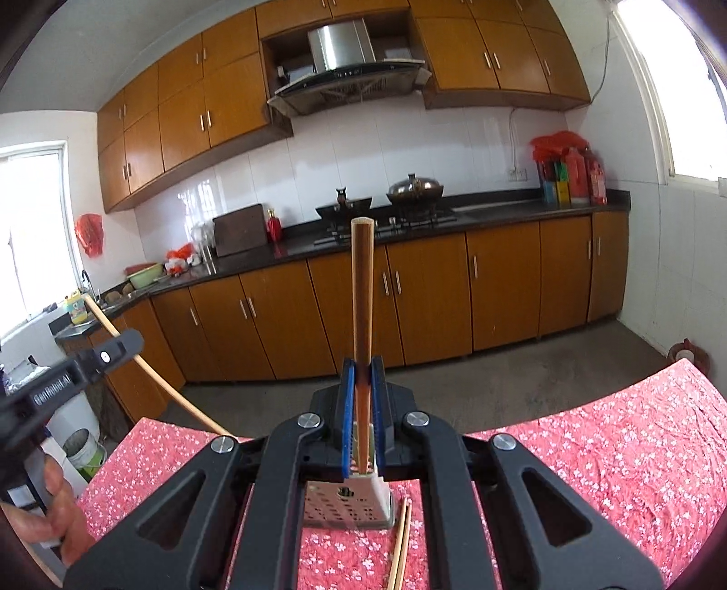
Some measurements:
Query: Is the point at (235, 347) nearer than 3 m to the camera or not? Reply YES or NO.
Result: YES.
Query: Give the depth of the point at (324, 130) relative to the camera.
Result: The camera is 1.6 m from the point at (324, 130).
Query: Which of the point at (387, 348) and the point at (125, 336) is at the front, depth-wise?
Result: The point at (125, 336), I think.
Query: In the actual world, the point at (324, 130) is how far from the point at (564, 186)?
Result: ~1.6 m
